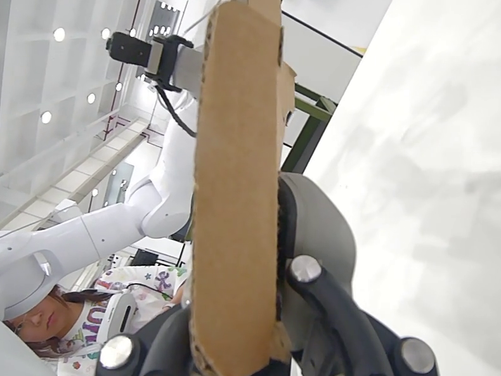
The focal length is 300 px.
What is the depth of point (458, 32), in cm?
36.1
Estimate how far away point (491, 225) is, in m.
0.252
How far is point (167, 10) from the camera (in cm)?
596.2
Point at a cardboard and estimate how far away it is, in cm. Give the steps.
Pixel: (236, 332)
Edges: (195, 161), (279, 162)
Size in pixels = sqrt((279 - 195)**2 + (162 - 161)**2) = 84 px
Physical size ~ 2.1 cm
Distance from the camera = focal length * physical size / size in pixels = 300 * 2.1 / 84 = 7.5 cm
